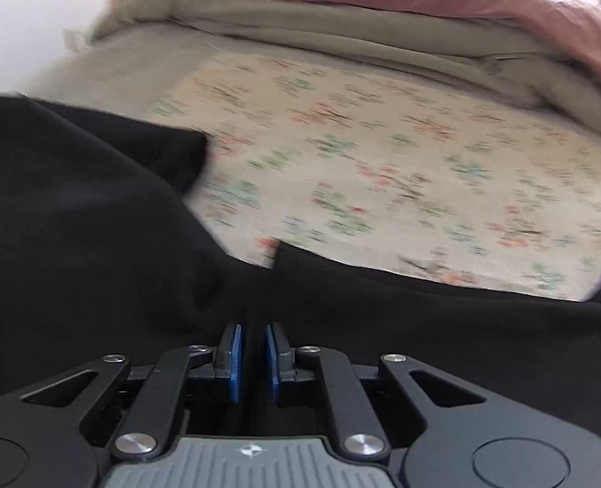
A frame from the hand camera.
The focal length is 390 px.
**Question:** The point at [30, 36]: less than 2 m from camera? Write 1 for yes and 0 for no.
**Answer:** 1

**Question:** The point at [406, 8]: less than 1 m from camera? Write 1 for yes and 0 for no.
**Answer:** 1

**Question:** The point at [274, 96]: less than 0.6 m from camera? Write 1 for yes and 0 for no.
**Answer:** 1

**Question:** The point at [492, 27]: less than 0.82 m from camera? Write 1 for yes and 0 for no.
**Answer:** 1

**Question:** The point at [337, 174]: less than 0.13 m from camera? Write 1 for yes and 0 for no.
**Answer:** 0

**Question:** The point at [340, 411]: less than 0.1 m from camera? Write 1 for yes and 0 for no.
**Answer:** 1

